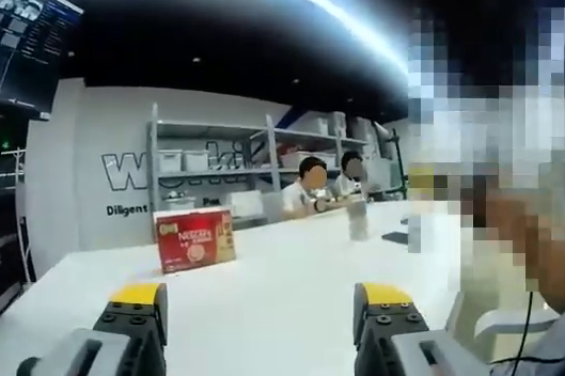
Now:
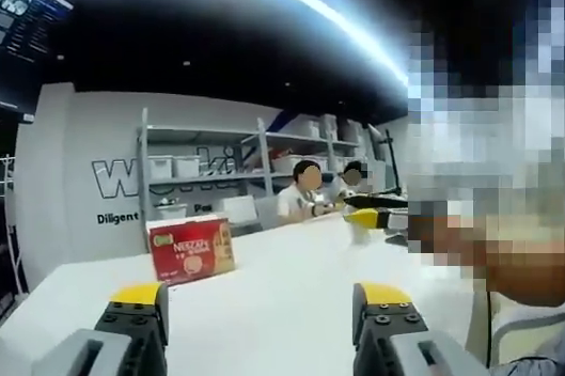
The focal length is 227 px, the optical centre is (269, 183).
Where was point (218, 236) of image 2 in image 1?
[220, 227]
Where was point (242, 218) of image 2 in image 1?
[249, 212]
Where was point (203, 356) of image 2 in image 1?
[196, 331]
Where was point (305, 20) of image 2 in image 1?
[314, 18]
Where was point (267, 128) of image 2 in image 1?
[276, 124]
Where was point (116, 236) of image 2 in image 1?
[125, 227]
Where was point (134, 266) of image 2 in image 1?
[140, 255]
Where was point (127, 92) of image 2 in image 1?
[138, 87]
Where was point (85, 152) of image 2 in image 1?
[96, 145]
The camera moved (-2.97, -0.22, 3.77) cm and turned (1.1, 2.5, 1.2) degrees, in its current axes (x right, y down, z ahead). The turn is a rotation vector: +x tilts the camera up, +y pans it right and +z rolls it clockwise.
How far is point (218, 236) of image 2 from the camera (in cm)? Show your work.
In image 1: (220, 227)
Lens distortion: small
With the camera's turn undone = (220, 227) rotated by (-1.1, -2.5, -1.2) degrees = (210, 233)
Parallax in x = 210 - 218 = -8 px, too small to triangulate
Estimated depth ≈ 64.3 cm
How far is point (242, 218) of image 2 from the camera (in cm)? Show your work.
In image 1: (249, 212)
Lens distortion: small
With the camera's turn undone = (249, 212) rotated by (-1.1, -2.5, -1.2) degrees = (240, 217)
Parallax in x = 240 - 242 = -2 px, too small to triangulate
Estimated depth ≈ 266.0 cm
